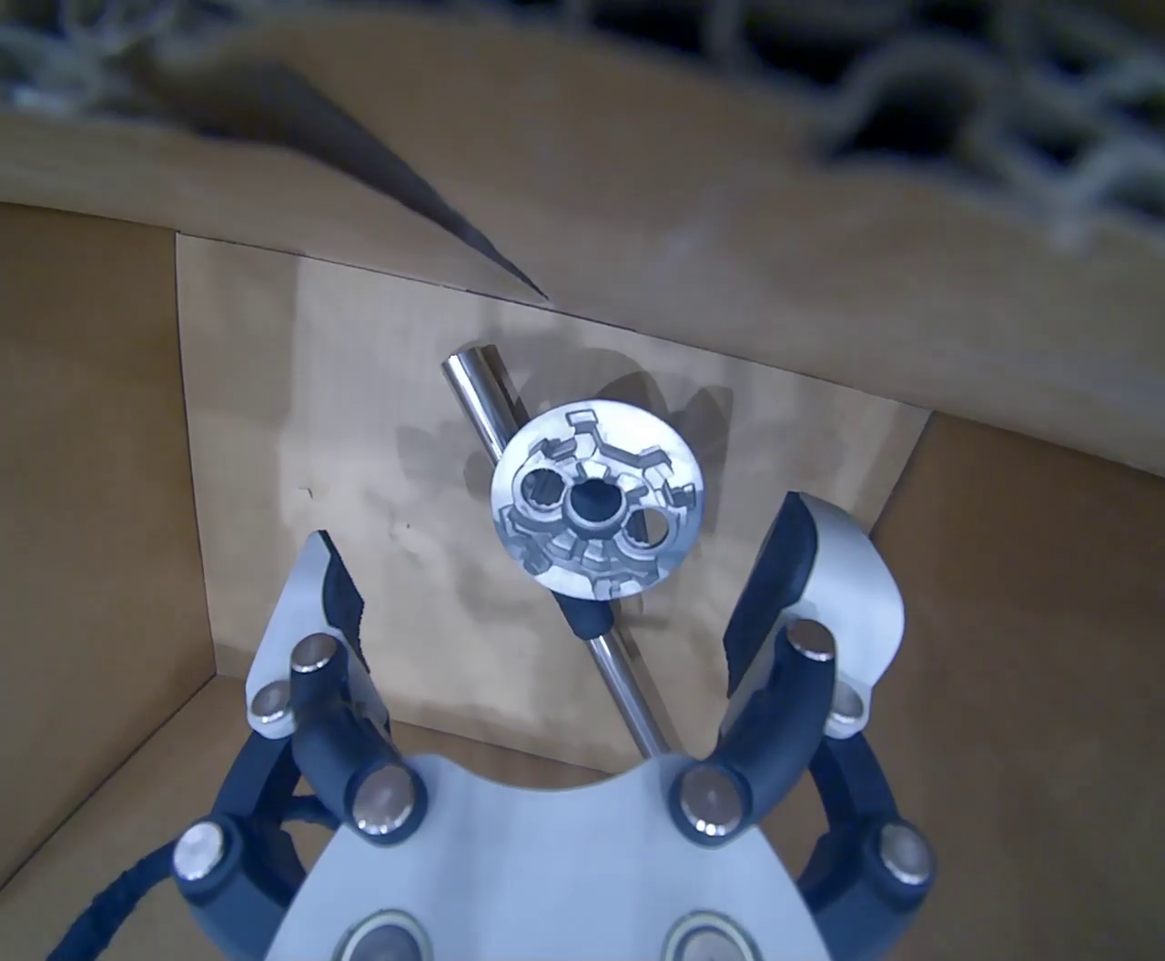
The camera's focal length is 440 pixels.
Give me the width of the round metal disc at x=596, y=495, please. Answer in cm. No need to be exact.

Approximately 6 centimetres.

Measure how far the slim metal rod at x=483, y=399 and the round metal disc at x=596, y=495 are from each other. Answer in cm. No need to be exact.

Approximately 6 centimetres.

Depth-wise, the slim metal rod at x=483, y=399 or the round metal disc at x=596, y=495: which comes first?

The round metal disc.

